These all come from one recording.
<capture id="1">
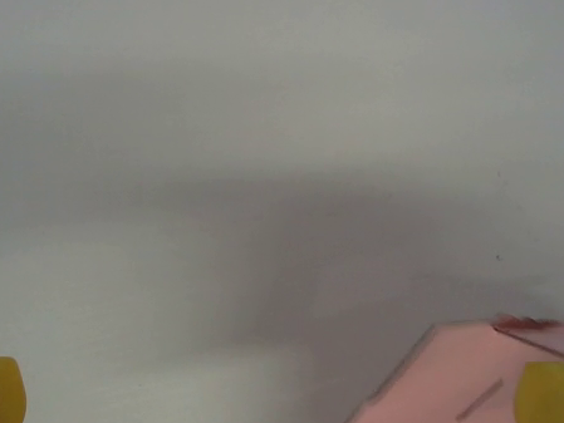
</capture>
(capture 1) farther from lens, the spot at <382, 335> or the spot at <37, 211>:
The spot at <382, 335>
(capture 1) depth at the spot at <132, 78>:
32 cm
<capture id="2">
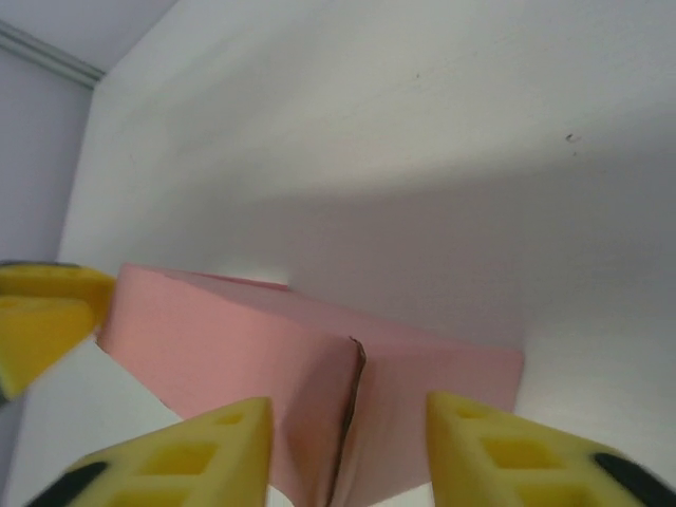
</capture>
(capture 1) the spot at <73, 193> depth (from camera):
28 cm
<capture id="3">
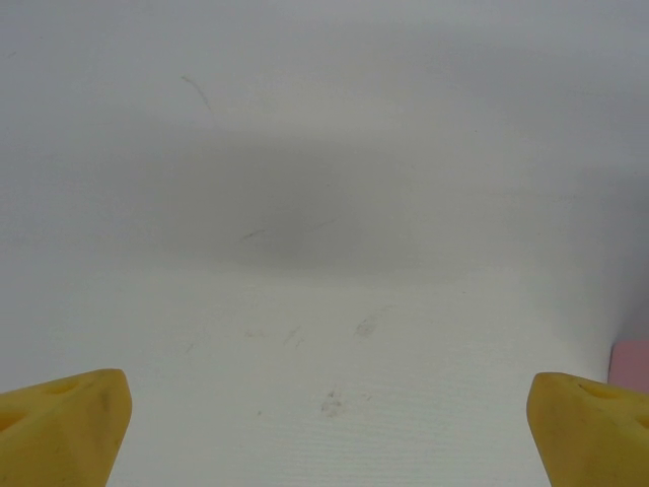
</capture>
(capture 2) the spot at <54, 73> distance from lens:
66 cm
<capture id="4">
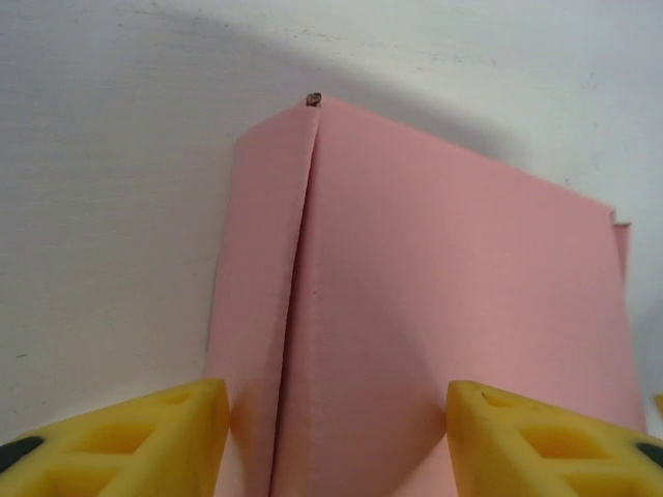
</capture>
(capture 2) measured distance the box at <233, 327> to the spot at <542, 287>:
12 cm
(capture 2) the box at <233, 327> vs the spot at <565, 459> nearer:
The spot at <565, 459>
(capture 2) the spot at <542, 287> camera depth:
16 cm
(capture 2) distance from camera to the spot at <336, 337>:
10 cm
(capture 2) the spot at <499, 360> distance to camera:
15 cm
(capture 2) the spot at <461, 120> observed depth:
21 cm
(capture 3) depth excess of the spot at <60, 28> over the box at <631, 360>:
7 cm
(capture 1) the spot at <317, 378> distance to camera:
30 cm
